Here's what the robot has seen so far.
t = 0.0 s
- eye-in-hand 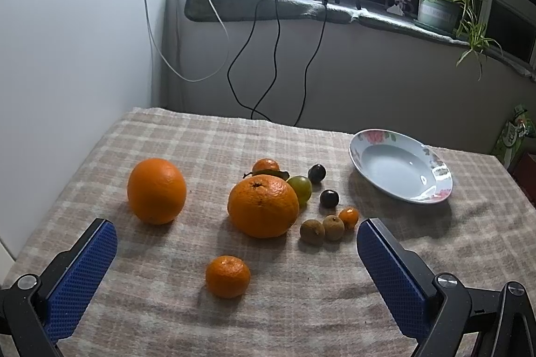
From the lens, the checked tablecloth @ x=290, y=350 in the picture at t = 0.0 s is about 19.0 cm away.
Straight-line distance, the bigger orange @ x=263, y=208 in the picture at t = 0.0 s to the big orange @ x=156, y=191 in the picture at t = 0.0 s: 10.8 cm.
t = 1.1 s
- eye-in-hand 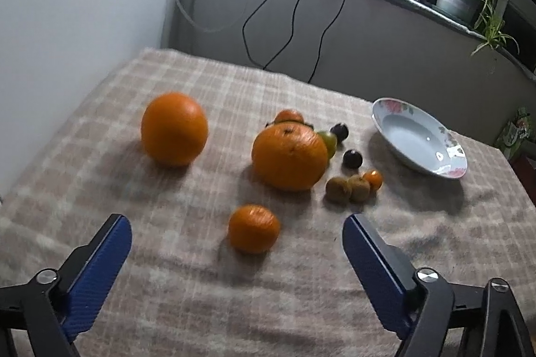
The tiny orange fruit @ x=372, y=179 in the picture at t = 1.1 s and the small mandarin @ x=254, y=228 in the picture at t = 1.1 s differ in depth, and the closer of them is the small mandarin.
